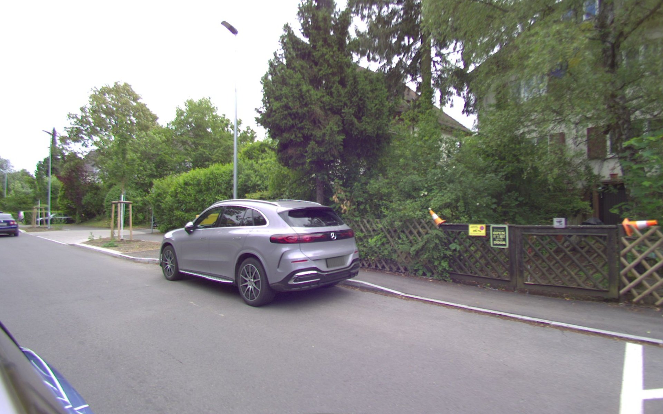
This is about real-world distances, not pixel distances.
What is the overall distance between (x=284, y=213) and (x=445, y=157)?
549cm

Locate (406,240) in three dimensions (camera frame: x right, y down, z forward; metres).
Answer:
(1.70, 0.71, 7.32)

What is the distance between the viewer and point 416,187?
26.6 feet

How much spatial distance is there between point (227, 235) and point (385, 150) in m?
5.02

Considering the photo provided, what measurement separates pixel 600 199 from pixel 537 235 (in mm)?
11209

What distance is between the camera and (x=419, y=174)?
7848 millimetres

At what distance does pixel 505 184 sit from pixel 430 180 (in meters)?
1.64

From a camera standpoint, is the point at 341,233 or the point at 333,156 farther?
the point at 333,156

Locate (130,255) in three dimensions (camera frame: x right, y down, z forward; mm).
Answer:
(-6352, 1562, 11169)

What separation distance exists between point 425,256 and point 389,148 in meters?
3.28

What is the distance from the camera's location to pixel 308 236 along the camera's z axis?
16.4 feet

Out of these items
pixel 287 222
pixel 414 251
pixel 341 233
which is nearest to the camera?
pixel 287 222

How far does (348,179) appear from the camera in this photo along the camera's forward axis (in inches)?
404

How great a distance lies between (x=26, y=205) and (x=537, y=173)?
70897 millimetres

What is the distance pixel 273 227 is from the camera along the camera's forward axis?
5139mm

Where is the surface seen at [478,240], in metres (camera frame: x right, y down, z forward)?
(3.38, 0.76, 7.63)

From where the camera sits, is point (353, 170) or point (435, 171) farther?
point (353, 170)

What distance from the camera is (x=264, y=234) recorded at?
16.6ft

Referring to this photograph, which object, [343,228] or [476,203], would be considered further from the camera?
[476,203]

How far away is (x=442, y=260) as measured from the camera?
6786 mm

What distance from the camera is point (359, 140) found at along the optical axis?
29.6 feet

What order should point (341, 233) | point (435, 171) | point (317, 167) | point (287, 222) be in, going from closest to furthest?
point (287, 222) < point (341, 233) < point (435, 171) < point (317, 167)

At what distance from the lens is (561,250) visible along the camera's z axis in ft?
18.3
